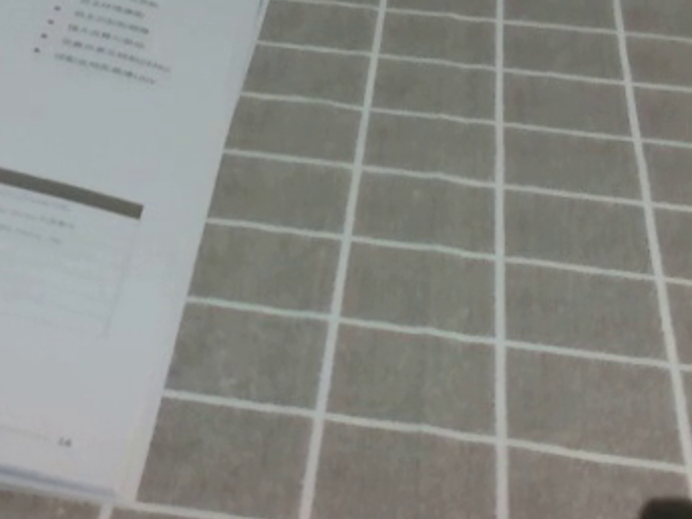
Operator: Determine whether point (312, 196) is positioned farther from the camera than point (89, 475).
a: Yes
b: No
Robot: a: Yes
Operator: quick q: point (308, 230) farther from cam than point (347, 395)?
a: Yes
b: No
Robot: a: Yes
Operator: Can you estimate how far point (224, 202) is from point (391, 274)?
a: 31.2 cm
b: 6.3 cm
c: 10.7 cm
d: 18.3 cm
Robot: b: 6.3 cm
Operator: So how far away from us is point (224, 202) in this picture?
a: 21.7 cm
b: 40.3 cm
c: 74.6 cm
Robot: b: 40.3 cm
